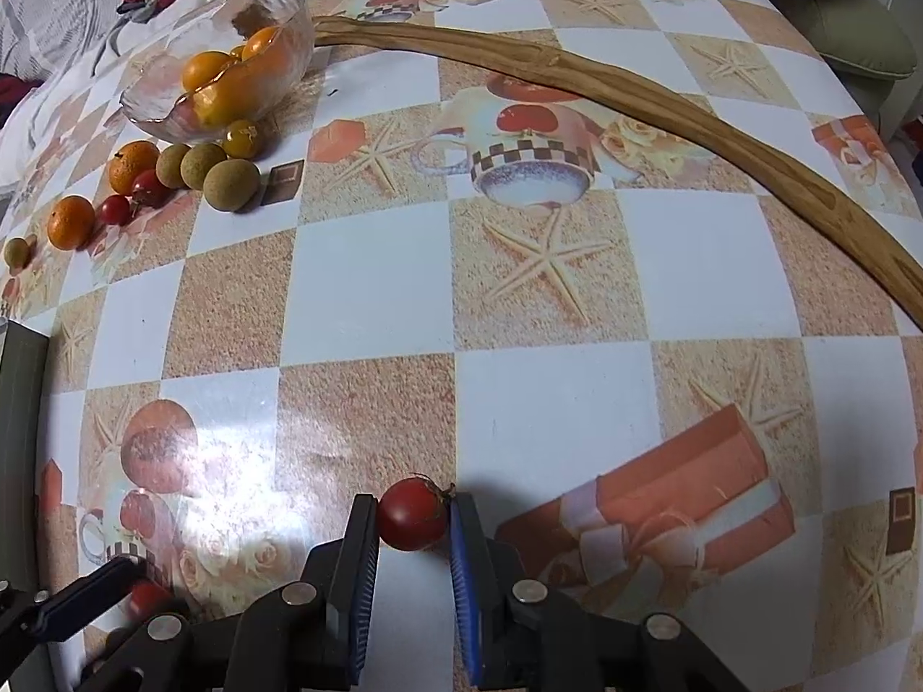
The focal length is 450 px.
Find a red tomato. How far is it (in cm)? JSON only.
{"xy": [411, 511], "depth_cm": 10.9}
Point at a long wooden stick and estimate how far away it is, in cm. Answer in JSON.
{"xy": [616, 88], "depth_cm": 14.3}
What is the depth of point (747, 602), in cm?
10.2
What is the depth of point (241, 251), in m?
0.185
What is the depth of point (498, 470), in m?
0.135
